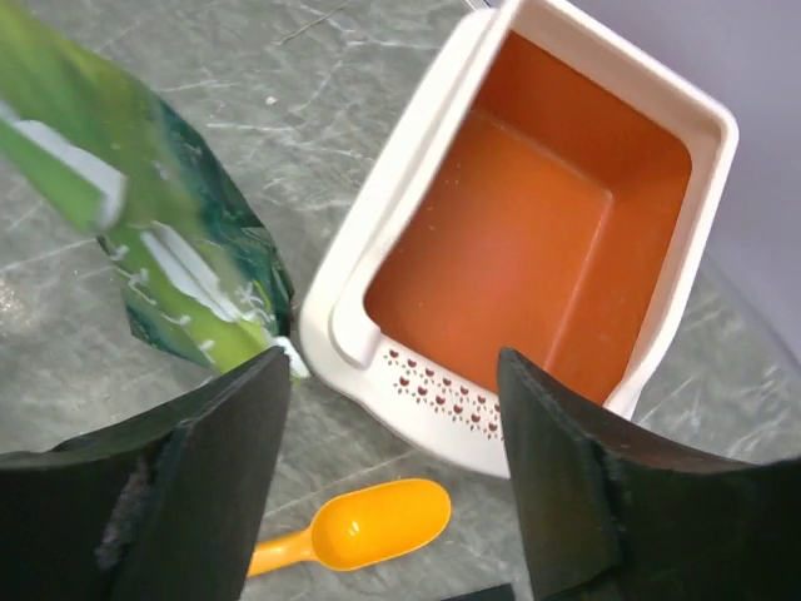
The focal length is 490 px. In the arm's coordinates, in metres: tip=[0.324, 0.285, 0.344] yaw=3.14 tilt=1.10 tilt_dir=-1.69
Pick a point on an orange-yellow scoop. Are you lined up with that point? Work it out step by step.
Orange-yellow scoop: pixel (373, 525)
Going straight down, the gripper lands at: (337, 385)
Gap right in the image: about 0.041 m
Gap up in the image: about -0.117 m
Image right, in the arm's axes = (cos(yaw), sin(yaw)) = (cos(3.14), sin(3.14)) = (-1.000, 0.002)
Image up, in the arm's axes = (-sin(yaw), cos(yaw)) = (-0.002, -1.000)
Move = gap right * image right + gap up * image up = 0.041 * (-1.000, 0.002) + (-0.117) * (-0.002, -1.000) = (-0.041, 0.117) m
Goal = tip + move = (0.324, 0.285) + (-0.041, 0.117) = (0.283, 0.402) m
Length of the move = sqrt((-0.041)^2 + 0.117^2) = 0.124 m
Lined up (within 0.02 m)? 0.124 >= 0.02, so no
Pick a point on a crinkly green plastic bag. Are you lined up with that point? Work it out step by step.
Crinkly green plastic bag: pixel (115, 159)
Going straight down, the gripper lands at: (337, 385)
Gap right in the image: about -0.109 m
Gap up in the image: about 0.090 m
Image right, in the arm's axes = (cos(yaw), sin(yaw)) = (cos(3.14), sin(3.14)) = (-1.000, 0.002)
Image up, in the arm's axes = (-sin(yaw), cos(yaw)) = (-0.002, -1.000)
Move = gap right * image right + gap up * image up = -0.109 * (-1.000, 0.002) + 0.090 * (-0.002, -1.000) = (0.109, -0.090) m
Goal = tip + move = (0.324, 0.285) + (0.109, -0.090) = (0.433, 0.195) m
Length of the move = sqrt(0.109^2 + (-0.090)^2) = 0.141 m
Lined up (within 0.02 m)? 0.141 >= 0.02, so no
